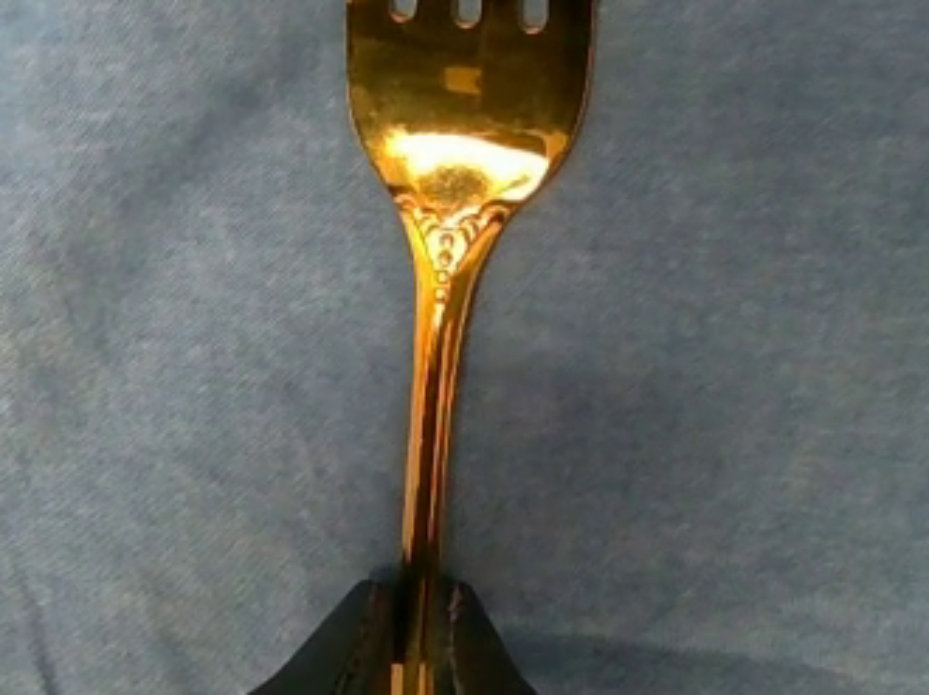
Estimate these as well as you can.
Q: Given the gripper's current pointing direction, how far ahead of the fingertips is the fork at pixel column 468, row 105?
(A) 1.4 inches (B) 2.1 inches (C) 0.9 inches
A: C
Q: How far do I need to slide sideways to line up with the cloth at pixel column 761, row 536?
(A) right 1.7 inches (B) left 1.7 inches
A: A
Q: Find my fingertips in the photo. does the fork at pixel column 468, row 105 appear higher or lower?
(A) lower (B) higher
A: B
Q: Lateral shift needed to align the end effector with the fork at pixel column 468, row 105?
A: right 0.3 inches
